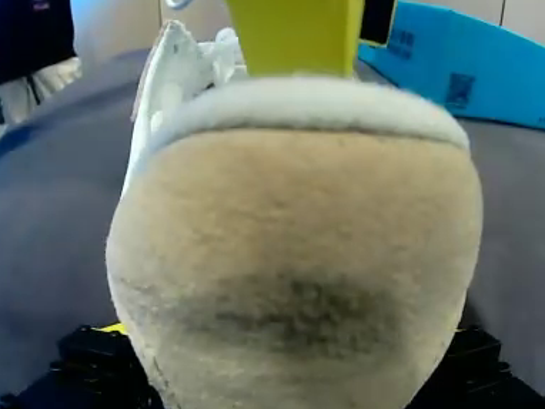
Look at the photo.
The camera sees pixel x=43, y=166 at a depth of 24.9 centimetres.
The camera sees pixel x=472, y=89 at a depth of 30.9 centimetres.
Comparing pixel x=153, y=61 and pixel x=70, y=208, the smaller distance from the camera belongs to pixel x=153, y=61.
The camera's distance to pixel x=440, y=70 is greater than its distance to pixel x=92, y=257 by 14.2 centimetres.
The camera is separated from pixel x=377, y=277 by 4.6 centimetres.
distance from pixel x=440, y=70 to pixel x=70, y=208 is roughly 41.5 centimetres
